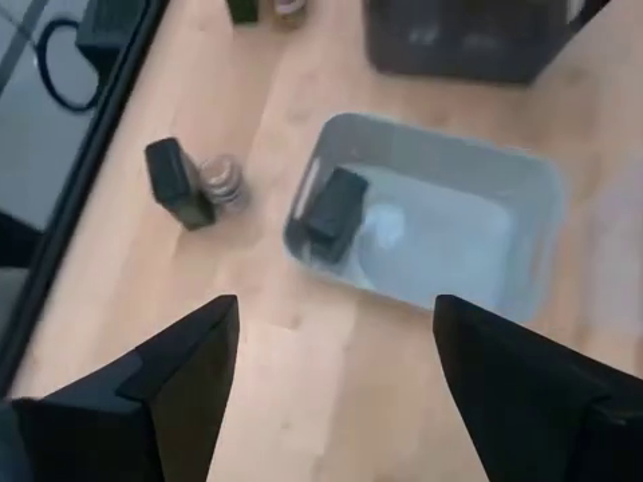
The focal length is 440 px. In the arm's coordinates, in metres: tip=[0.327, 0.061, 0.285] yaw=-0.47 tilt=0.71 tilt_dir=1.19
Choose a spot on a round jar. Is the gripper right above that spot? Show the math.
Round jar: at (221, 181)
Going straight down, the gripper lands at: (333, 382)
Error right in the image ≈ -0.093 m
Error up in the image ≈ 0.168 m
Image right, in the arm's axes = (cos(yaw), sin(yaw)) = (cos(-0.47), sin(-0.47)) = (0.892, -0.453)
Image up, in the arm's axes = (-sin(yaw), cos(yaw)) = (0.453, 0.892)
Move = error right × image right + error up × image up = -0.093 × (0.892, -0.453) + 0.168 × (0.453, 0.892) = (-0.007, 0.192) m
New position = tip + move = (0.327, 0.061) + (-0.007, 0.192) = (0.320, 0.253) m
Length of the move = √((-0.007)² + 0.192²) = 0.192 m
Lined up (within 0.02 m)? 0.192 ≥ 0.02, so no
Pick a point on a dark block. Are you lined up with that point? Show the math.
Dark block: at (177, 184)
Going straight down, the gripper lands at: (333, 382)
Error right in the image ≈ -0.124 m
Error up in the image ≈ 0.154 m
Image right, in the arm's axes = (cos(yaw), sin(yaw)) = (cos(-0.47), sin(-0.47)) = (0.892, -0.453)
Image up, in the arm's axes = (-sin(yaw), cos(yaw)) = (0.453, 0.892)
Move = error right × image right + error up × image up = -0.124 × (0.892, -0.453) + 0.154 × (0.453, 0.892) = (-0.041, 0.194) m
New position = tip + move = (0.327, 0.061) + (-0.041, 0.194) = (0.286, 0.255) m
Length of the move = √((-0.041)² + 0.194²) = 0.198 m
Lined up (within 0.02 m)? 0.198 ≥ 0.02, so no
